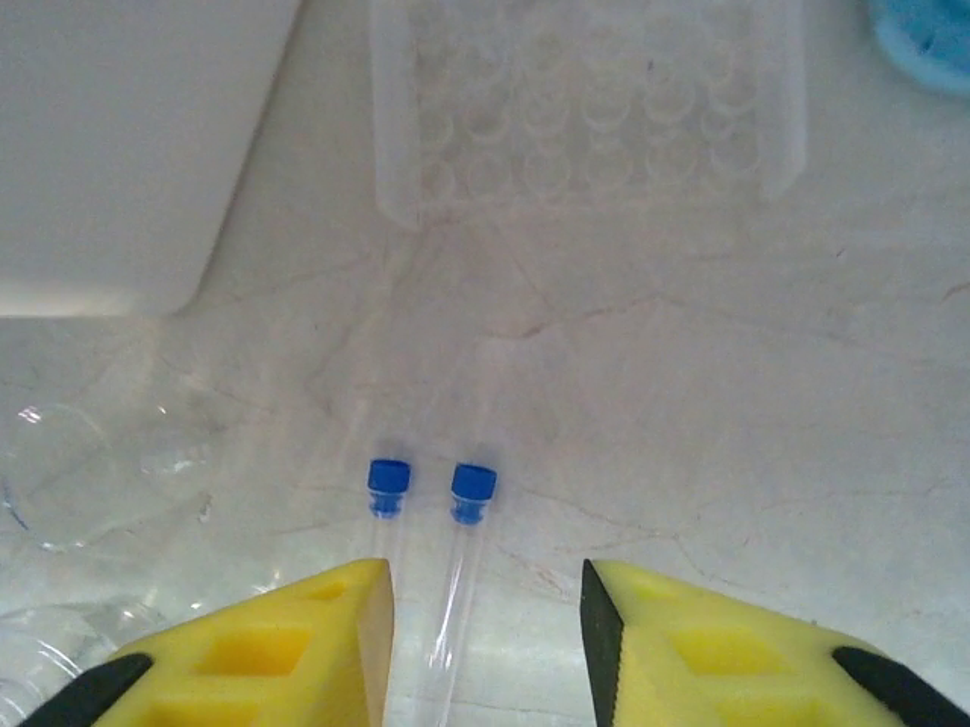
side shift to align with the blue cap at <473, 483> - left by 0.4 cm
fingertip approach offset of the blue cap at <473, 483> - 10.6 cm
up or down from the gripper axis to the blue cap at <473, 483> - down
